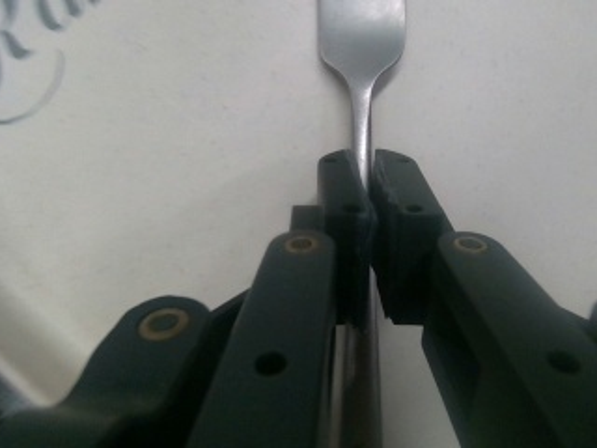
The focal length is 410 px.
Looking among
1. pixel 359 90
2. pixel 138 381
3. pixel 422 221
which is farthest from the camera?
pixel 359 90

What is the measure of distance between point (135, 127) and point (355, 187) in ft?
0.200

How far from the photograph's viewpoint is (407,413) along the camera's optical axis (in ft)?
0.358

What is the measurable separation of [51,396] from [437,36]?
136mm

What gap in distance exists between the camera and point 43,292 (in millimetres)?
107

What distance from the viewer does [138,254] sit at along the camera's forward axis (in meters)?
0.109

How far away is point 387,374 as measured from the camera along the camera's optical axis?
0.358 ft

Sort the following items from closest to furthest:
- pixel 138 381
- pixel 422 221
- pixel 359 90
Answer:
pixel 138 381 → pixel 422 221 → pixel 359 90

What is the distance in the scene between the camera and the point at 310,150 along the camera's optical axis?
0.360 feet

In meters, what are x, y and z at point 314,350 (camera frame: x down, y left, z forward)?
(0.017, -0.002, 0.056)

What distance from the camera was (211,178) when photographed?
109mm

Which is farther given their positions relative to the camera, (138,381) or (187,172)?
(187,172)

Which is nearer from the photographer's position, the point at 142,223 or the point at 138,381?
the point at 138,381

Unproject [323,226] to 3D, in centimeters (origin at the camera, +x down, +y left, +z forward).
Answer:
(0.1, -0.6, 8.6)

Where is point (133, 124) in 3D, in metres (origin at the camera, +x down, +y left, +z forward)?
(-0.026, 0.043, 0.109)

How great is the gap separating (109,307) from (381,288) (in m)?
0.070

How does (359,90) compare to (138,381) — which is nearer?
(138,381)

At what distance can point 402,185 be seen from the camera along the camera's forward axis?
0.289 feet

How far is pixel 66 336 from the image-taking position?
0.105 metres

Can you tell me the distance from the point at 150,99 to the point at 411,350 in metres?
0.097

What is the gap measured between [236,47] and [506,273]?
0.289 feet

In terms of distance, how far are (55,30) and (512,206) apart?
0.131 m

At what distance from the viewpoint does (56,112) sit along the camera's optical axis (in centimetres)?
10.9
